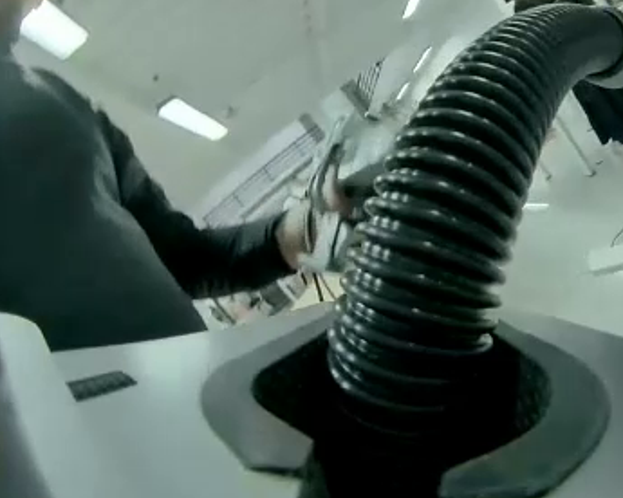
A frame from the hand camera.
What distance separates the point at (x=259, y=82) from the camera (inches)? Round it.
123
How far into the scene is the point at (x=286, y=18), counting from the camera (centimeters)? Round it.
227
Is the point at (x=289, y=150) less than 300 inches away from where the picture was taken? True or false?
true
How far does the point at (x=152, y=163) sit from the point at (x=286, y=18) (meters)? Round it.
2.35
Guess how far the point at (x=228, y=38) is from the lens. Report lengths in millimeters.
2172
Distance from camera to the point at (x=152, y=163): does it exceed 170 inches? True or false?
false
